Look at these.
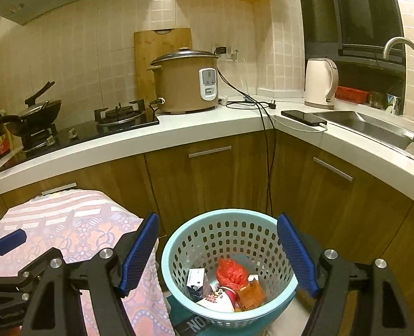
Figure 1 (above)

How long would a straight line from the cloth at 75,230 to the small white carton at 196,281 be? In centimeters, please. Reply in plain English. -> That's roughly 29.1 cm.
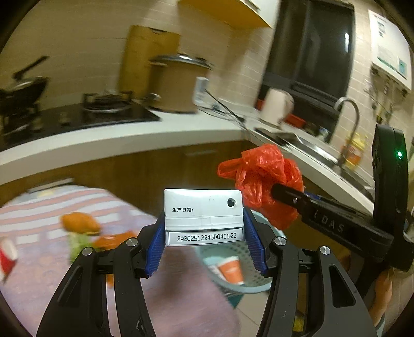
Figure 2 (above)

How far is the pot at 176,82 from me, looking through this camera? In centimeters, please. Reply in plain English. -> It's about 52.4 cm away.
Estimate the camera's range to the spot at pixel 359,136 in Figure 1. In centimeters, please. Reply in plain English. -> The depth is 38.5 cm.
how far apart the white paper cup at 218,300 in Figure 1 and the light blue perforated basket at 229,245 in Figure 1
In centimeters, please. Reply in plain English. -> Somewhere around 15.3 cm.
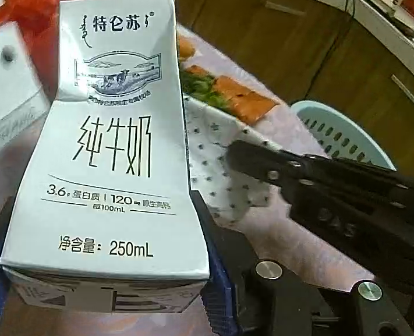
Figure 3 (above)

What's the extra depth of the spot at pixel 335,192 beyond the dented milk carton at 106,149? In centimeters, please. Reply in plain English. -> The spot at pixel 335,192 is farther by 4.2 cm.
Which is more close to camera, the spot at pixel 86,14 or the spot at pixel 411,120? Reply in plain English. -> It's the spot at pixel 86,14.
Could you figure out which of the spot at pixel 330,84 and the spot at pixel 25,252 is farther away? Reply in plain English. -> The spot at pixel 330,84, it's more distant.
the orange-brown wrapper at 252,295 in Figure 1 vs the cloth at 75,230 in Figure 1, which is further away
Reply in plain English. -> The orange-brown wrapper, I'd say.
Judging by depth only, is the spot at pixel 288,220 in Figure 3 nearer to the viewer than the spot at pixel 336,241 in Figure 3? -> no
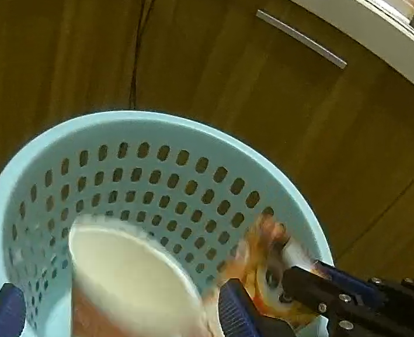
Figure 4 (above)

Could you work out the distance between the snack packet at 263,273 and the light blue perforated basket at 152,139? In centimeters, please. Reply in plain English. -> Around 18.2 cm.
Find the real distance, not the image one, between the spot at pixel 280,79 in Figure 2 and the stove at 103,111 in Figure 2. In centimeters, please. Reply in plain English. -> approx 124.8 cm
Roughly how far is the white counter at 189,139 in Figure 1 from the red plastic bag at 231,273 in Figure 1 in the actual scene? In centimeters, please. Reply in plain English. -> About 38.6 cm apart.
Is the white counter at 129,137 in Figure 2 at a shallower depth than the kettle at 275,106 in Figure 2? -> yes
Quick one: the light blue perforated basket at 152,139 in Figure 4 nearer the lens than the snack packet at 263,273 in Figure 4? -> no
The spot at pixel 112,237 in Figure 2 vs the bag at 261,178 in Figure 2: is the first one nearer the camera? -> no
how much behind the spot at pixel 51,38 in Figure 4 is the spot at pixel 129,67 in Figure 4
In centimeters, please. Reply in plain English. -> About 18.0 cm.
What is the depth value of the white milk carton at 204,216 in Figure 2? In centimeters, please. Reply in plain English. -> Depth: 10.3 cm.
